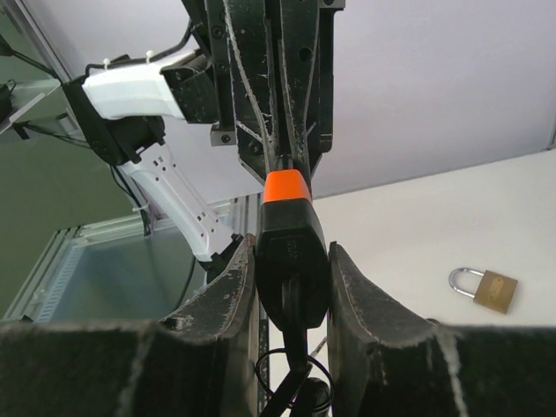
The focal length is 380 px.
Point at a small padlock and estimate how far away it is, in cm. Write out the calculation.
Pixel: (494, 294)
Endpoints: (475, 302), (486, 271)
Size in pixels = sqrt((486 - 475)^2 + (302 - 271)^2) = 33 px
Actual size ≈ 5.7 cm
Depth = focal length * actual size / size in pixels = 380 * 5.7 / 33 = 65.6 cm
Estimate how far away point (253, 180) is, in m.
0.934
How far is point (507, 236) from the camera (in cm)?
70.4
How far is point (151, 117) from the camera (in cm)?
53.0
